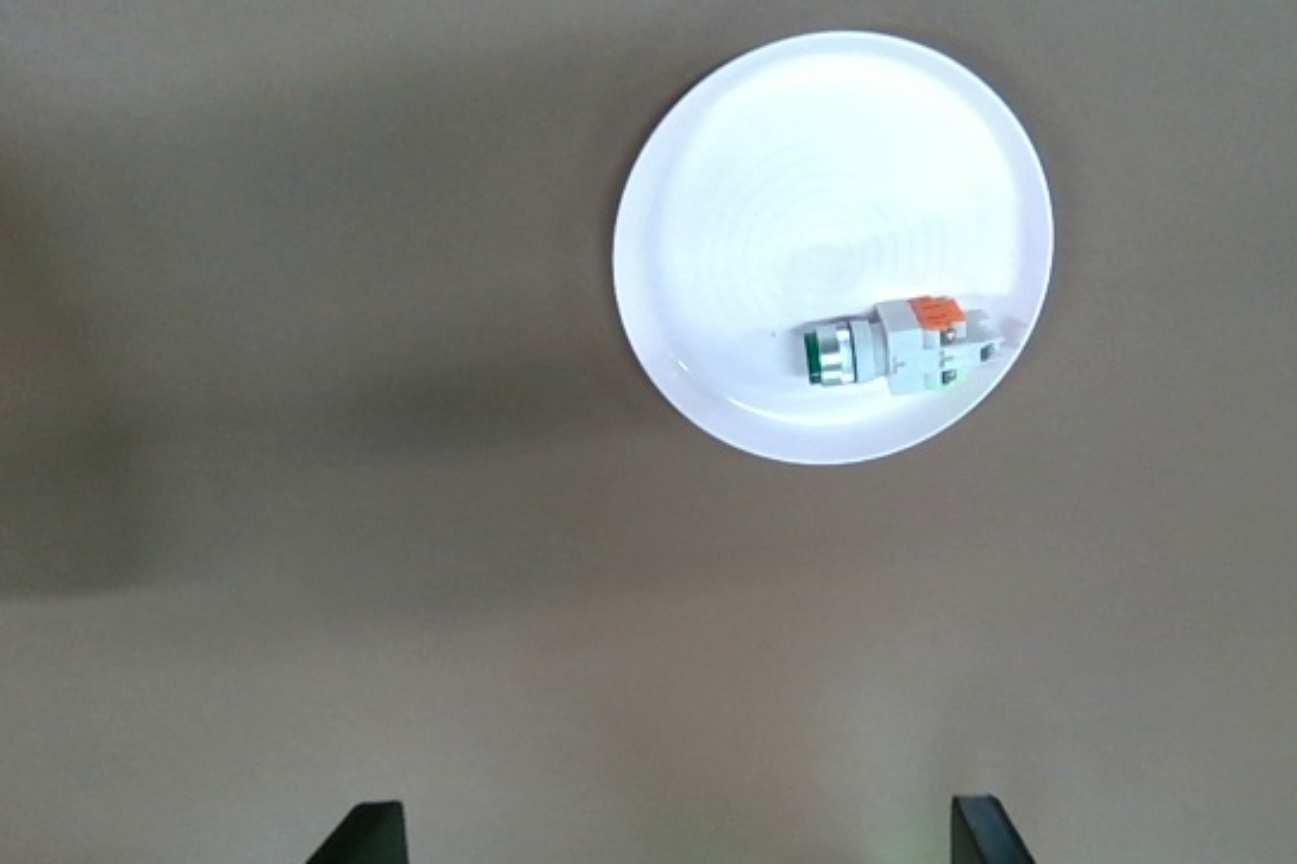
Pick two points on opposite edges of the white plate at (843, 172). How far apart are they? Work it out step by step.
Actual span ≈ 18.5 cm
Opposite edges: (615, 247), (1050, 247)
Span in pixels = 1050 − 615 = 435 px
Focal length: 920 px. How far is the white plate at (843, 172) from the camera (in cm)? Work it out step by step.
Depth = focal length × actual span ÷ span in pixels = 920 × 18.5 ÷ 435 = 39.1 cm
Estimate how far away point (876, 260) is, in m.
0.400
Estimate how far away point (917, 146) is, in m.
0.376
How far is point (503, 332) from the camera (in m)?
0.416
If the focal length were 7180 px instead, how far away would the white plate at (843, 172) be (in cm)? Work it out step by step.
Depth = focal length × actual span ÷ span in pixels = 7180 × 18.5 ÷ 435 = 305.4 cm
